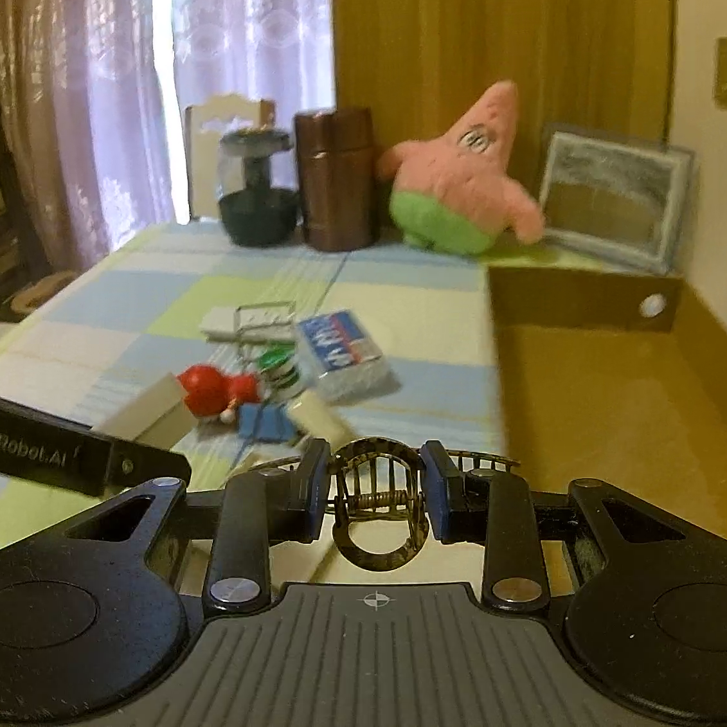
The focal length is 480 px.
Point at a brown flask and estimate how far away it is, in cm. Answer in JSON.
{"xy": [335, 148], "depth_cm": 58.5}
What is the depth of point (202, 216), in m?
1.452
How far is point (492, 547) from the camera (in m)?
0.068
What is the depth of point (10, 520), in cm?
25.3
